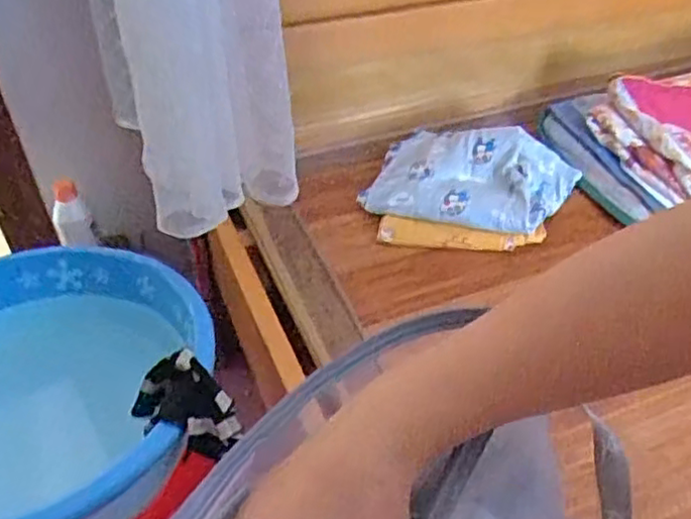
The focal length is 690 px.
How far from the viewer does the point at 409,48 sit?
1.05 m

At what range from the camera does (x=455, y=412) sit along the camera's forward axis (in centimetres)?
29.8

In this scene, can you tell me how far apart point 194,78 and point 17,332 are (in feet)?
1.30

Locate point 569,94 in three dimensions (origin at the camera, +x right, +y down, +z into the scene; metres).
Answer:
(0.414, -0.305, 1.248)

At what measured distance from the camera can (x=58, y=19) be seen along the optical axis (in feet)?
3.15

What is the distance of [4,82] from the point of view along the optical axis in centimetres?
106.5

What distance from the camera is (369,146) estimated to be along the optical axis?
3.636 feet

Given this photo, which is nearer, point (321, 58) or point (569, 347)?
point (569, 347)

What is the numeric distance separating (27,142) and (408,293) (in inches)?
26.98

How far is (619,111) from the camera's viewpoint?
0.98 meters

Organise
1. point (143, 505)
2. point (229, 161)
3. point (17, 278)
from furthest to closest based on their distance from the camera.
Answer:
point (17, 278) > point (229, 161) > point (143, 505)

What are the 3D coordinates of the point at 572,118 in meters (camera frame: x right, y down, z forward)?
(0.352, -0.218, 1.045)

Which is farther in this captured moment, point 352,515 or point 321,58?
point 321,58

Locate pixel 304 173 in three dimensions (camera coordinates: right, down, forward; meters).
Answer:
(-0.062, -0.131, 1.049)

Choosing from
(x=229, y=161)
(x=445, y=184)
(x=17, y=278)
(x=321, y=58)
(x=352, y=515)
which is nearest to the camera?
(x=352, y=515)

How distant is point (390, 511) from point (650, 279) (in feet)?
0.50

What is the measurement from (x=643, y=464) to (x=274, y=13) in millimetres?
549

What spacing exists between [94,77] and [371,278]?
1.693 ft

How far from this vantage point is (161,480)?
0.64 meters

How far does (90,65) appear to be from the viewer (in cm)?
101.2

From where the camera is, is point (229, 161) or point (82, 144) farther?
point (82, 144)

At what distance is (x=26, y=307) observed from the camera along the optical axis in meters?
0.85

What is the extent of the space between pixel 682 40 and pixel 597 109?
1.407 ft
